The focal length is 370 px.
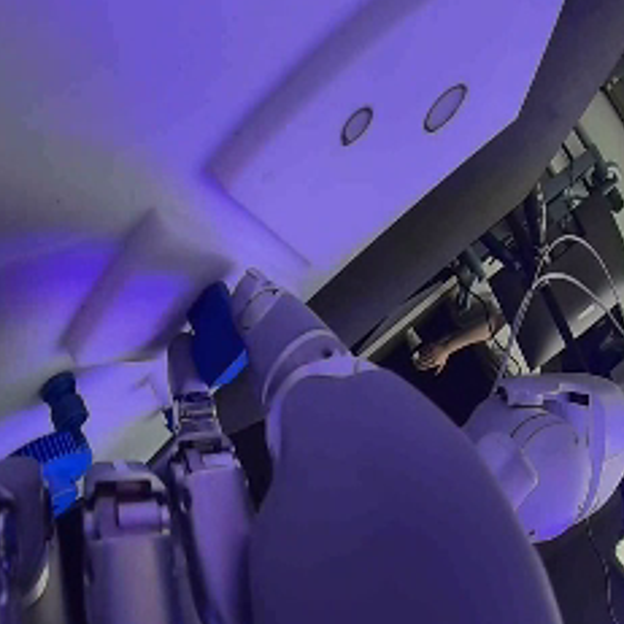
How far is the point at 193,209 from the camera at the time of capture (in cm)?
10.4

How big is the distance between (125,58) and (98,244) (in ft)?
0.140

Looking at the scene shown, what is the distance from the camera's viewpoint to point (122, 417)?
186mm

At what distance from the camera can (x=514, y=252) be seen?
2.422 feet

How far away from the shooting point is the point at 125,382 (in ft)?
0.515

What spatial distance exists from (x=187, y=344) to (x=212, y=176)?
0.058m

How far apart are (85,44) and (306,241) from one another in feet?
0.384

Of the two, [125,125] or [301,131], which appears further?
[301,131]

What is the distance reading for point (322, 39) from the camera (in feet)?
0.294

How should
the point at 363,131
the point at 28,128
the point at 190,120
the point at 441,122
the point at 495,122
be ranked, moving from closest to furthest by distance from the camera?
the point at 28,128
the point at 190,120
the point at 363,131
the point at 441,122
the point at 495,122

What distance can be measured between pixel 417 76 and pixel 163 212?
86 millimetres

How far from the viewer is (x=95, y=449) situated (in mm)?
190

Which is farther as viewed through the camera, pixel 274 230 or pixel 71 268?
pixel 274 230

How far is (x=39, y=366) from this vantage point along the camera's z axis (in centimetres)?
10.0

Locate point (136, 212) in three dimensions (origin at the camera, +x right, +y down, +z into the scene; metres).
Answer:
(-0.046, -0.023, 0.090)

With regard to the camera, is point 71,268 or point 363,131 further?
point 363,131

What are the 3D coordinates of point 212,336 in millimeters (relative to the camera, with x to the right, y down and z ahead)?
(-37, 6, 131)

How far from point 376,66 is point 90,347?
0.110 metres

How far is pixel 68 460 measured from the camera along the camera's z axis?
0.138m

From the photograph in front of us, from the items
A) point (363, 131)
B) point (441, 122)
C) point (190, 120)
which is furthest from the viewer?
point (441, 122)

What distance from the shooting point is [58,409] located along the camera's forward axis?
4.33 inches

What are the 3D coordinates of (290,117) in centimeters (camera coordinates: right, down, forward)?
(-0.5, -4.2, 9.5)
